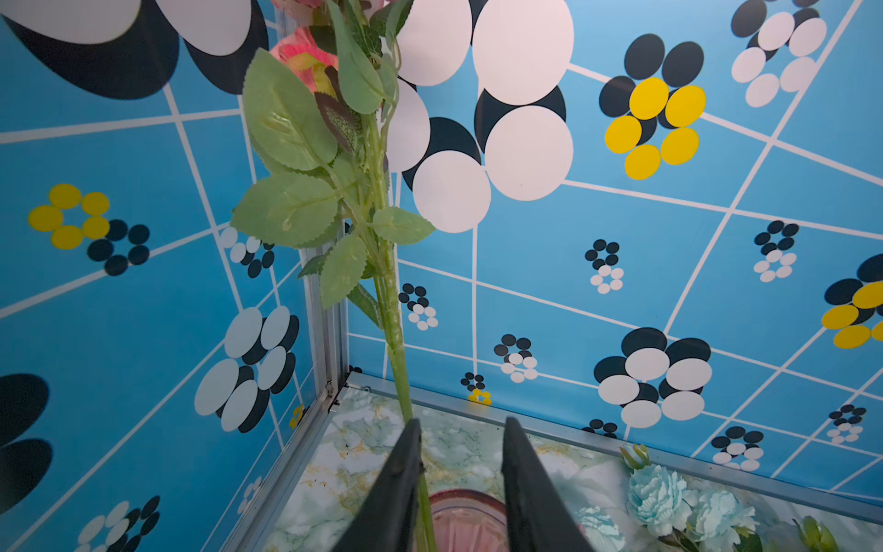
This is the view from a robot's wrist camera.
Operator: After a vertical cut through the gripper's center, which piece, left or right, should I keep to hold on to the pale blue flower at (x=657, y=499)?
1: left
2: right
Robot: 2
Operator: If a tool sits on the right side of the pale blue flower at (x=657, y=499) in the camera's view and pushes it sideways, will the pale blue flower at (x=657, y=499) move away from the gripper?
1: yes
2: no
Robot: 2
